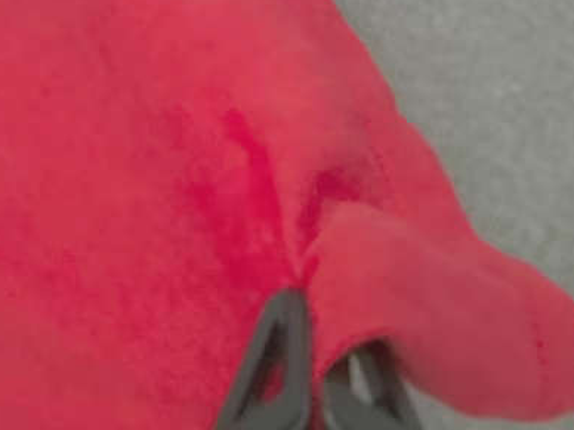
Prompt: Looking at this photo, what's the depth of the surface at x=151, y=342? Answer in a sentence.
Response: The surface at x=151, y=342 has a depth from the camera of 7.1 inches.

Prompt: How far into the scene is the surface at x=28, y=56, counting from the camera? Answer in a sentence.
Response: Measured from the camera, the surface at x=28, y=56 is 7.9 inches away.

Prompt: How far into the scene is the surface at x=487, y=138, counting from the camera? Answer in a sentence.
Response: From the lens, the surface at x=487, y=138 is about 8.0 inches away.

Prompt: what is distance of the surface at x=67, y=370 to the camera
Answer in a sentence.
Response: From the lens, the surface at x=67, y=370 is about 7.0 inches away.

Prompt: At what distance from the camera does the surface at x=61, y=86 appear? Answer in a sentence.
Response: The surface at x=61, y=86 sits 7.8 inches from the camera.

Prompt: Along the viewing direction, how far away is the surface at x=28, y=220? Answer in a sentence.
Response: Relative to the camera, the surface at x=28, y=220 sits at a depth of 7.4 inches.

